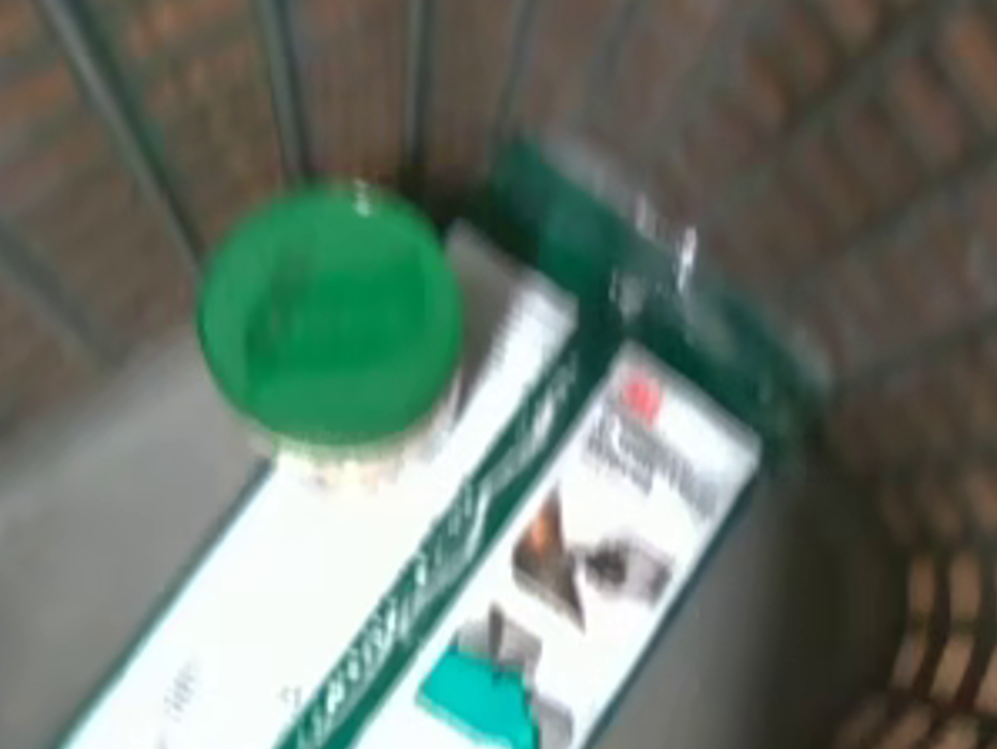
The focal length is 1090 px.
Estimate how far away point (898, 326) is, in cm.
31.3
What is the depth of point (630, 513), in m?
0.360
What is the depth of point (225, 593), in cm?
33.2
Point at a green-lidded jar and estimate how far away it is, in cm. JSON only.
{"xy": [329, 299], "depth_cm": 27.4}
